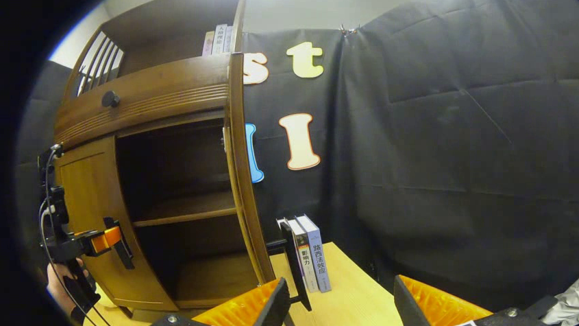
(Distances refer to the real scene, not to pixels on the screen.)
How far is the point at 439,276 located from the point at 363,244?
487mm

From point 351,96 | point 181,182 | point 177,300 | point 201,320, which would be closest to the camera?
point 201,320

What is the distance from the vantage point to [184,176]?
0.66 metres

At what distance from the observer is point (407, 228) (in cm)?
67.4

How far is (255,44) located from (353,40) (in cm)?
54.4

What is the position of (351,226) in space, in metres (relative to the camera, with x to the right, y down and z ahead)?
(0.312, 0.371, 1.059)

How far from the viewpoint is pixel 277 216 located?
1.07m

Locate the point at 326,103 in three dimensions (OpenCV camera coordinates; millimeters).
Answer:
(184, -363, 1120)

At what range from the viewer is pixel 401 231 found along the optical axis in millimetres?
703

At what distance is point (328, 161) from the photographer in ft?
3.65

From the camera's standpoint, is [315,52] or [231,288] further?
[315,52]

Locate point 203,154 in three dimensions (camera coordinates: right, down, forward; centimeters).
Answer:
(-27.7, -3.4, 66.8)

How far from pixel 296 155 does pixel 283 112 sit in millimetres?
254

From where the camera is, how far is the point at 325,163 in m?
1.11

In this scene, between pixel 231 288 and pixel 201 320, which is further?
pixel 231 288

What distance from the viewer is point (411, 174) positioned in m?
0.67

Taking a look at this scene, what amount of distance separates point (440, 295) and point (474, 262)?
0.61 m

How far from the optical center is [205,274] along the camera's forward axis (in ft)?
1.89

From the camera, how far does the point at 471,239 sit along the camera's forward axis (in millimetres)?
440

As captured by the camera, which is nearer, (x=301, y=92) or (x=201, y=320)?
(x=201, y=320)

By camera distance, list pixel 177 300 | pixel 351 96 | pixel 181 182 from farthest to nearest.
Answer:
pixel 351 96
pixel 181 182
pixel 177 300

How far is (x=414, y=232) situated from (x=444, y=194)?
0.20 meters

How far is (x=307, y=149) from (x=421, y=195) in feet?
2.04
